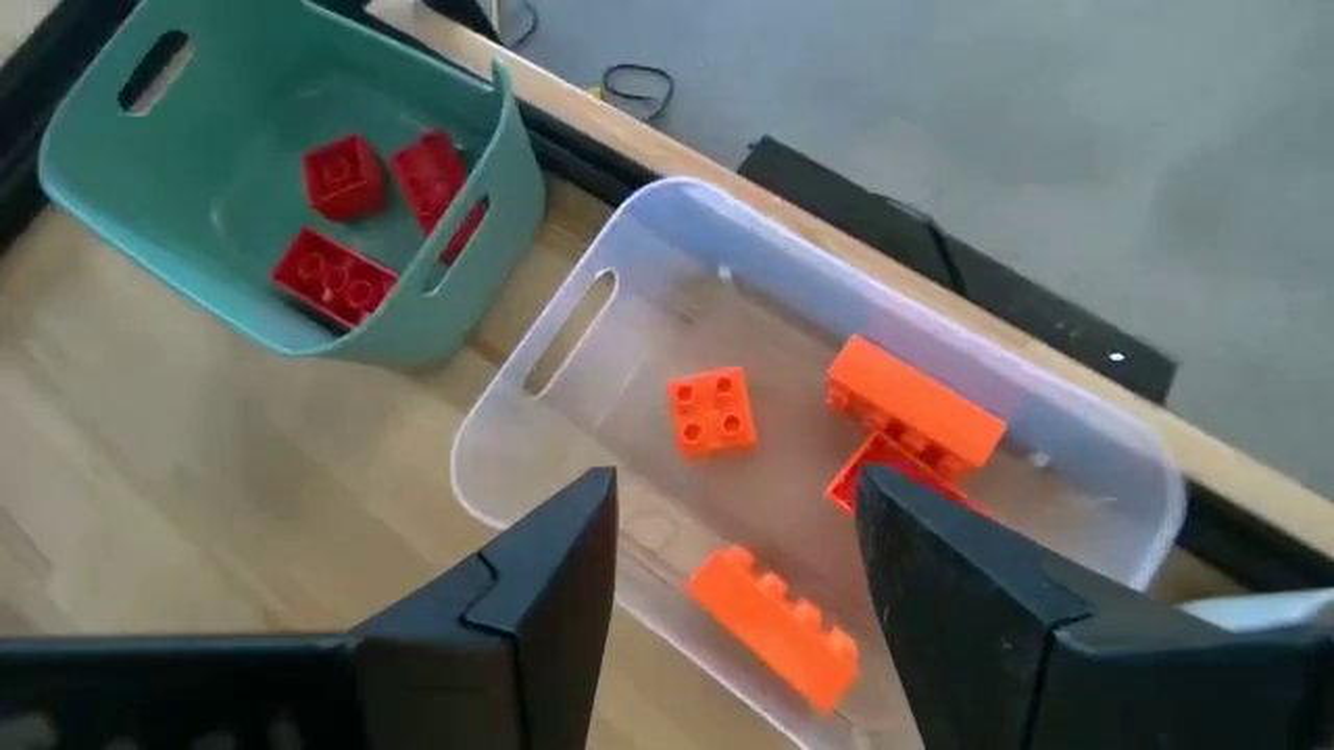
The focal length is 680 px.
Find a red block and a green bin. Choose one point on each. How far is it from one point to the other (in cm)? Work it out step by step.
Red block: pixel (326, 273), depth ≈ 32.3 cm
Green bin: pixel (174, 176), depth ≈ 34.6 cm
Difference across the image ≈ 10.7 cm
Depth difference = 34.6 - 32.3 = 2.3 cm
Distance = √(difference across the image² + depth difference²) = √(10.7² + 2.3²) = 10.9 cm
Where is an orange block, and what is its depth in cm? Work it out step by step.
Pixel: (807, 653)
Edge pixels: (708, 563), (849, 686)
Span in the image = √((849 - 708)² + (686 - 563)²) = 187 px
Physical span ≈ 6.4 cm
Depth = focal length · physical span / span in the image = 680 · 6.4 / 187 = 23.3 cm
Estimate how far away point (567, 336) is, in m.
0.324
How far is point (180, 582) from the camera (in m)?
0.326
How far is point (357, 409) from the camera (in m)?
0.333
